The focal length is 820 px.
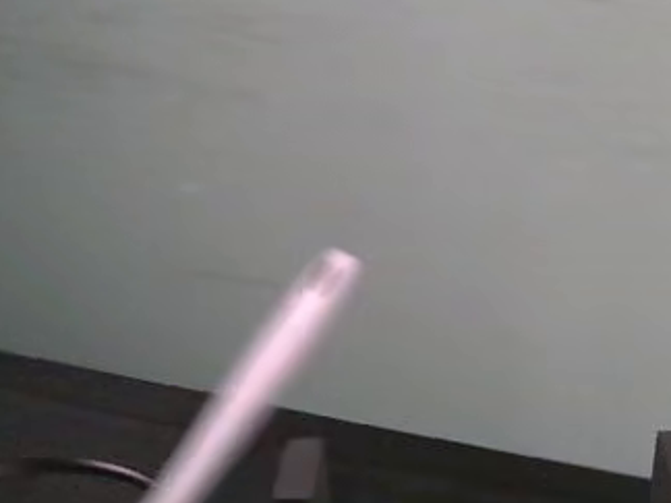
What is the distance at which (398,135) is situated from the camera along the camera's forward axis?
2.486 feet

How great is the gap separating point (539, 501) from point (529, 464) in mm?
33

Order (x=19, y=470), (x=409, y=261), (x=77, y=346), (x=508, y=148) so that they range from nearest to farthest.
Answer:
1. (x=19, y=470)
2. (x=508, y=148)
3. (x=409, y=261)
4. (x=77, y=346)

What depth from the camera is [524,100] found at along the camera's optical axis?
2.349ft

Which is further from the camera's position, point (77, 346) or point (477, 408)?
point (77, 346)

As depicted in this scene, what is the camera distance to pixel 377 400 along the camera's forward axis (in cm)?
85.0

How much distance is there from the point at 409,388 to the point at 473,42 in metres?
0.350

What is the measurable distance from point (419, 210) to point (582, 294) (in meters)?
0.174

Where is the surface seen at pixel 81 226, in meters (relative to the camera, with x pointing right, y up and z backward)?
(-0.258, 0.028, -0.876)

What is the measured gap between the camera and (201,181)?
0.825 m

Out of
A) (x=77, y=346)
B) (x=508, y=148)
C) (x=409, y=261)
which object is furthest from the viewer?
(x=77, y=346)

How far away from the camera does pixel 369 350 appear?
2.736 feet

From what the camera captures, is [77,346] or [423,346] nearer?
[423,346]

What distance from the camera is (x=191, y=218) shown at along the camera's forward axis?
84.0cm

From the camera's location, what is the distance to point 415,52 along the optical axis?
0.729 meters

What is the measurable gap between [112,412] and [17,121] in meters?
0.467

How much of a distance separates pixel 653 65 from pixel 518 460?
1.263 feet

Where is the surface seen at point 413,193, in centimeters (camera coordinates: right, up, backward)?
(7.5, 5.5, -77.1)

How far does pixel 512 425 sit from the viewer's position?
822 mm

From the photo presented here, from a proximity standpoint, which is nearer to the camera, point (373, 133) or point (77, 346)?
point (373, 133)

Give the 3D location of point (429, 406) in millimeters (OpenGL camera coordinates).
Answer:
(97, -155, -837)

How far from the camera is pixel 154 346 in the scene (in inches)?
35.28

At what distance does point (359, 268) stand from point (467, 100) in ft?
0.646
